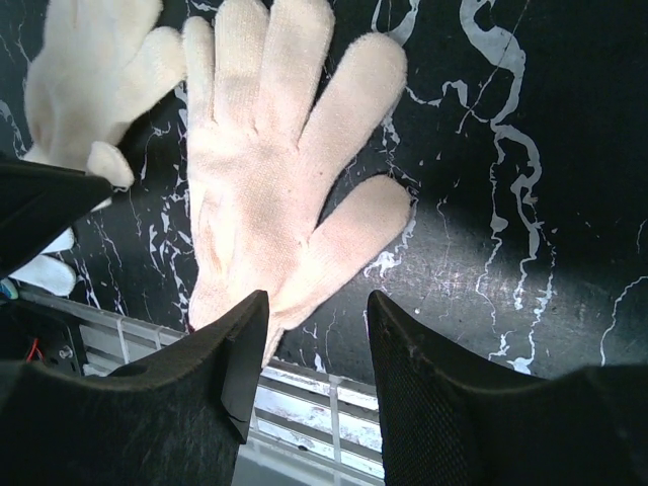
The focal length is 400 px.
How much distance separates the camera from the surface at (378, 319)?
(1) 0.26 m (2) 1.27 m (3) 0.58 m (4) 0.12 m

4

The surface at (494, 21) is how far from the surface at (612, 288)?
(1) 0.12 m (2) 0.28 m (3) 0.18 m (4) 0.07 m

1

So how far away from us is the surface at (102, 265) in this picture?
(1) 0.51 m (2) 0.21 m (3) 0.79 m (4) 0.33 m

4

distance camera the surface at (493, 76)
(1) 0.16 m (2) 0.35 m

1

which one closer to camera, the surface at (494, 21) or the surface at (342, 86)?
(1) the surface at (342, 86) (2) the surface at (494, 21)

2

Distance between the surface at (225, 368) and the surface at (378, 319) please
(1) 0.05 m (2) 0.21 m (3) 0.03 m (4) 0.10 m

1

